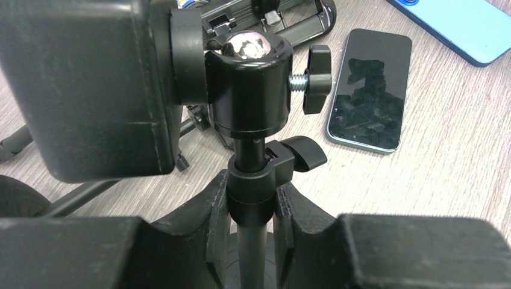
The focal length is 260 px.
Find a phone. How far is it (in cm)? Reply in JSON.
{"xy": [364, 124], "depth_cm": 26.3}
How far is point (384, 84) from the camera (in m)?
0.276
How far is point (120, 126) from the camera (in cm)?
5.9
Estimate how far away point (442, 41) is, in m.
0.291
